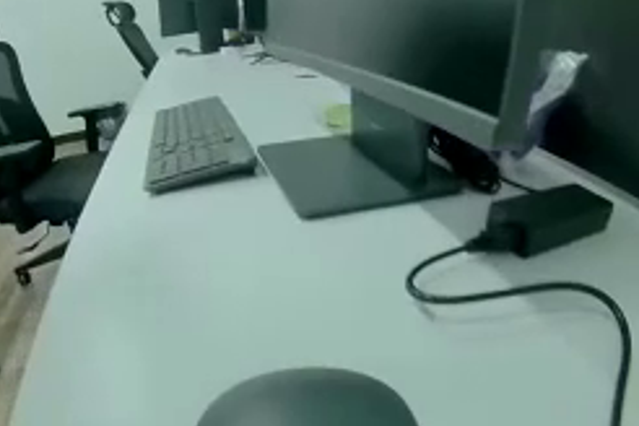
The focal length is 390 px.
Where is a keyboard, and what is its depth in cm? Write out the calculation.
Position in the image: (198, 144)
Opposite edges: (152, 152), (240, 132)
Size in the image = sqrt((240 - 152)^2 + (152 - 132)^2) = 90 px
Physical size ≈ 12.5 cm
Distance = focal length * physical size / size in the image = 390 * 12.5 / 90 = 54.2 cm
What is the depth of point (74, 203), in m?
1.20
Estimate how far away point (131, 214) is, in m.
0.40
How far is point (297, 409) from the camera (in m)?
0.09
